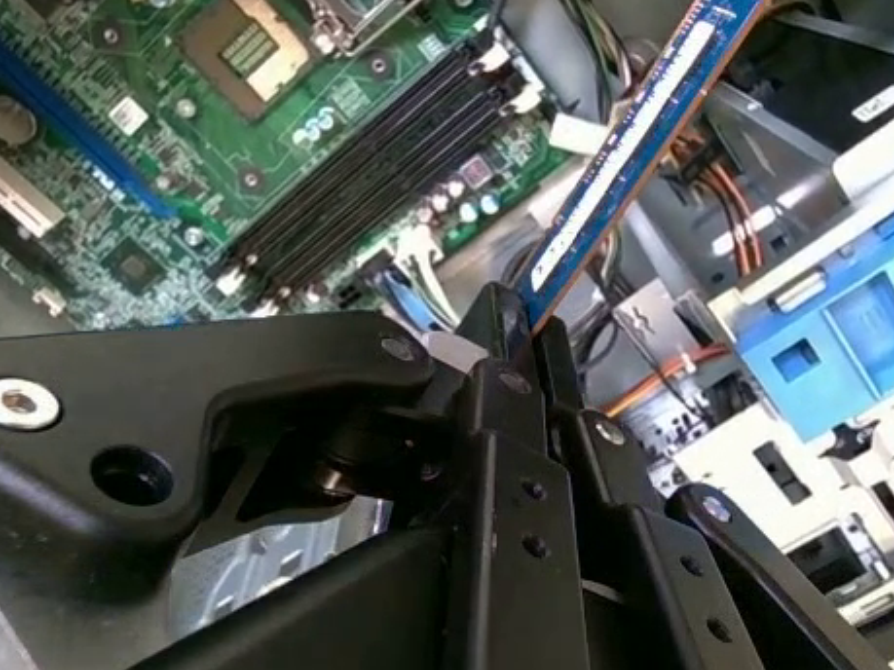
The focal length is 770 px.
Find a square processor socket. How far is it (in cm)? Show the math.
Pixel: (238, 41)
Edge pixels: (212, 83), (279, 16)
Apparent size = sqrt((279 - 212)^2 + (83 - 16)^2) = 95 px
Physical size ≈ 3.9 cm
Distance from the camera = focal length * physical size / apparent size = 770 * 3.9 / 95 = 31.6 cm
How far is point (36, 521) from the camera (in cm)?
6.5
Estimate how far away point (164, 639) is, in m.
0.068
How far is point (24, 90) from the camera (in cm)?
31.4
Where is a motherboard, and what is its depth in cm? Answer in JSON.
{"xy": [195, 108], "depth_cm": 31.9}
